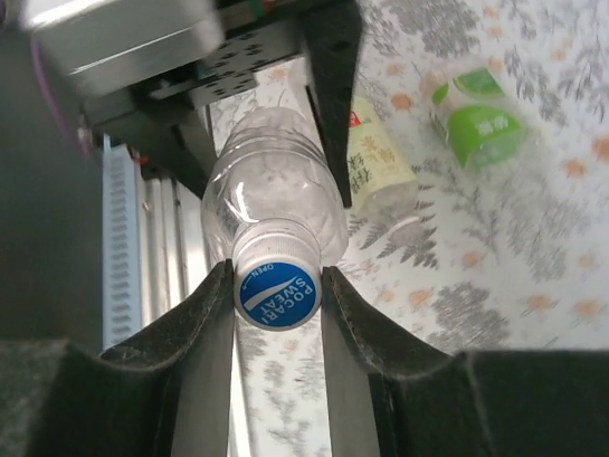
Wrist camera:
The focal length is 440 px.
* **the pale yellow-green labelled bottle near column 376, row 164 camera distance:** 15 inches
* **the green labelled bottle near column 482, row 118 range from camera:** 15 inches
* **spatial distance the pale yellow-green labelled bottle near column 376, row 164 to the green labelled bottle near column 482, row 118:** 4 inches
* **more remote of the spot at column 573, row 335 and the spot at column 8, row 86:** the spot at column 8, row 86
